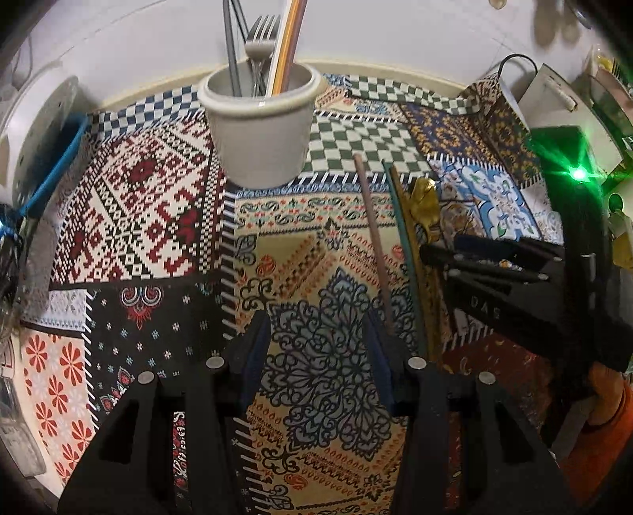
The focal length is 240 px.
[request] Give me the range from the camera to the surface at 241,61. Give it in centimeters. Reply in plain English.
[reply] It's roughly 14.3cm from the lens.
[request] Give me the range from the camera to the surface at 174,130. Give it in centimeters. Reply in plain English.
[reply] It's roughly 22.8cm from the lens.
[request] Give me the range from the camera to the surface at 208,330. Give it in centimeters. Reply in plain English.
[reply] It's roughly 15.1cm from the lens.
